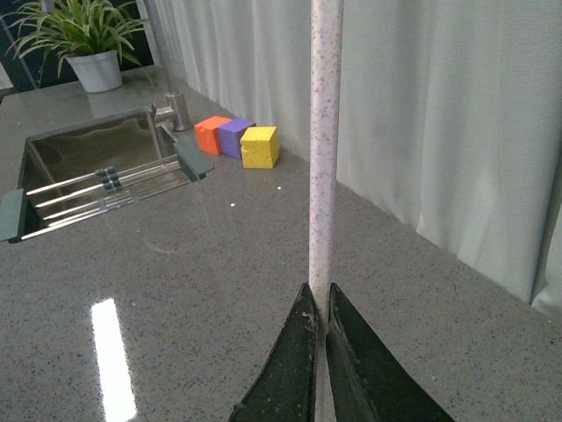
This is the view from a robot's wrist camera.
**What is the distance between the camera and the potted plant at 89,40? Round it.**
Approx. 1.06m.

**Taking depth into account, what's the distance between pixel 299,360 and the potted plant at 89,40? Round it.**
Approx. 1.29m.

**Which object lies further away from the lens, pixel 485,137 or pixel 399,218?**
Pixel 399,218.

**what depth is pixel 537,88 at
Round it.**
Approx. 0.28m.

